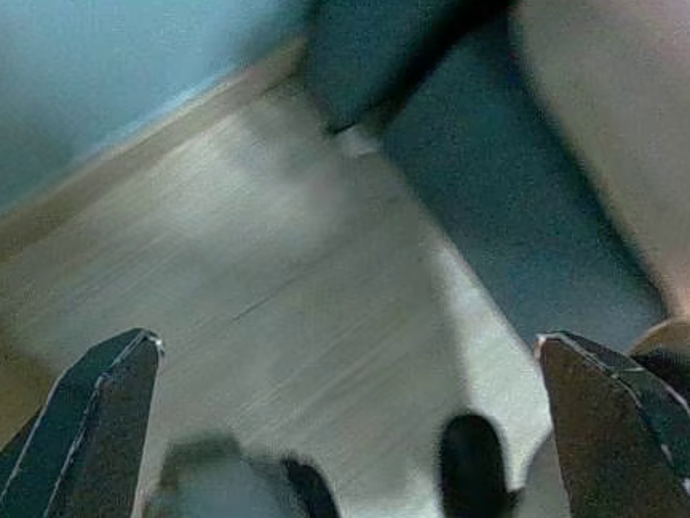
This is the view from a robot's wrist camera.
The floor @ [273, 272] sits 0.641m from the camera.
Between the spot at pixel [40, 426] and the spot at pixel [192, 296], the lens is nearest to the spot at pixel [40, 426].
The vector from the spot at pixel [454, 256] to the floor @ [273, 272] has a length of 0.192m.
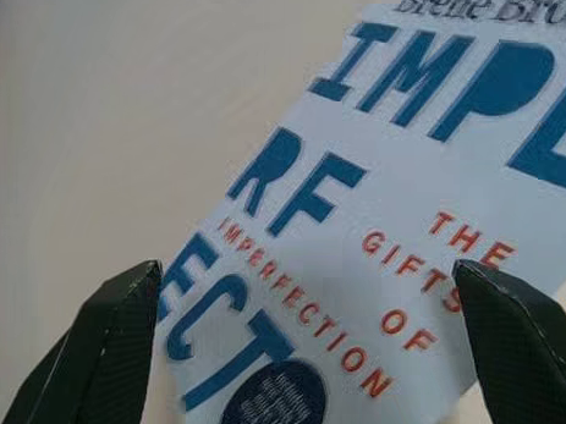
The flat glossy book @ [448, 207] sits 0.142m from the camera.
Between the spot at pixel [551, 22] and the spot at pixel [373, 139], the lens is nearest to the spot at pixel [551, 22].
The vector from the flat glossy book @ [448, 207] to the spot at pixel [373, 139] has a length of 0.047m.
